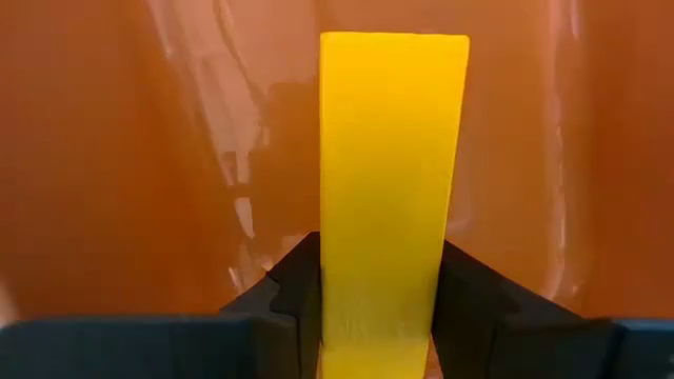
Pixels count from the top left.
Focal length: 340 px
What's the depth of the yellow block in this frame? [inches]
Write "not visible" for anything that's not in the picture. 3.0 in
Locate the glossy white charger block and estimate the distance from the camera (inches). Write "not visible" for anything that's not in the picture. not visible
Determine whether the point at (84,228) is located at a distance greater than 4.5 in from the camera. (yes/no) No
